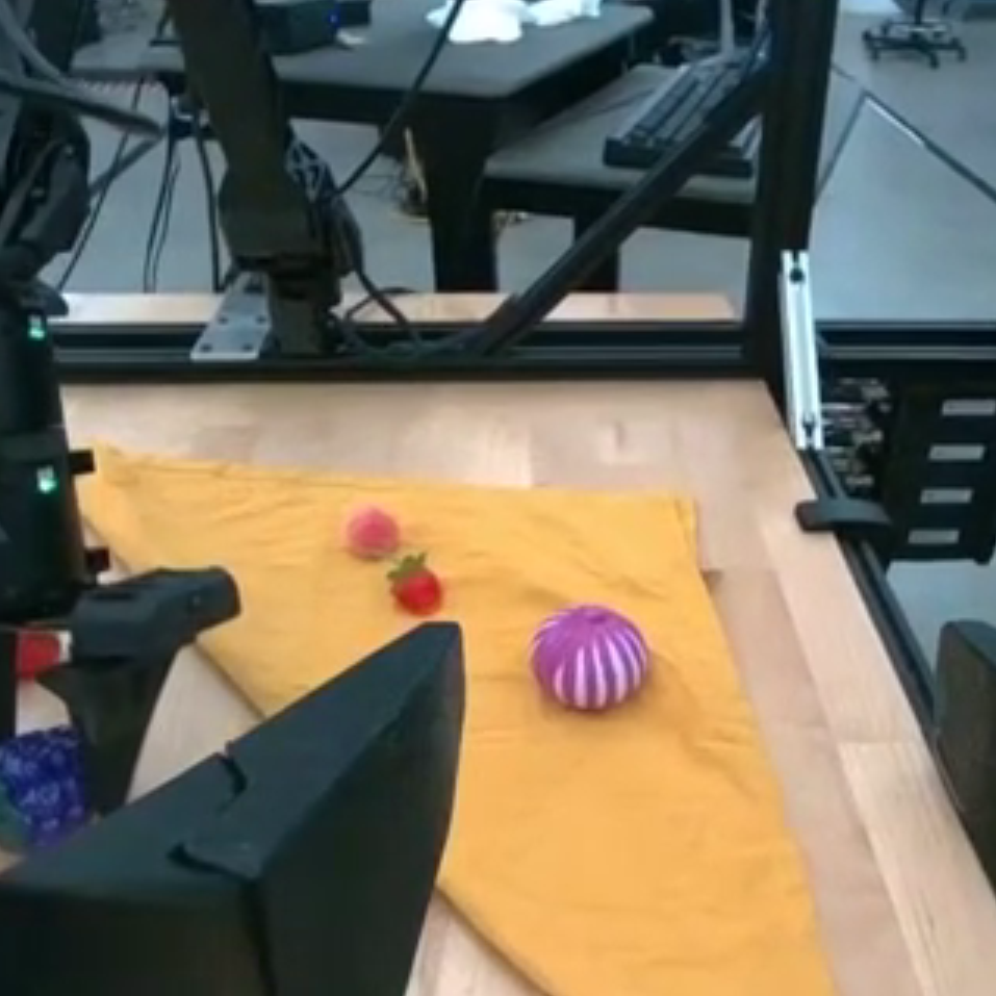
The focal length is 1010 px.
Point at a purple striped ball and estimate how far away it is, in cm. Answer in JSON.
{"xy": [591, 657], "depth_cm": 47.3}
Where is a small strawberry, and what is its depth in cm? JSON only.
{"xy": [410, 582], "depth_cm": 54.5}
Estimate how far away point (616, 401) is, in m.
0.772
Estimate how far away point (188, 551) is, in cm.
58.1
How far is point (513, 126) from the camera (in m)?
1.100
